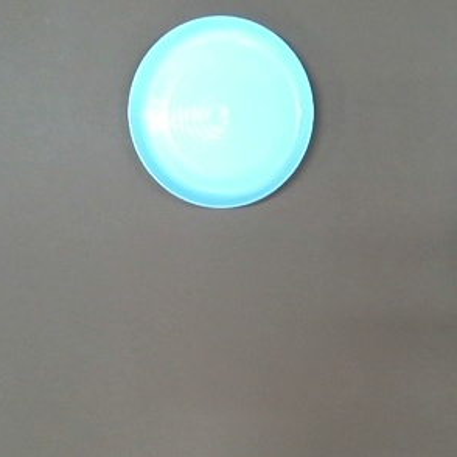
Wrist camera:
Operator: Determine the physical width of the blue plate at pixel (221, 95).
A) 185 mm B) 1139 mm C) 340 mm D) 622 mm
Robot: A
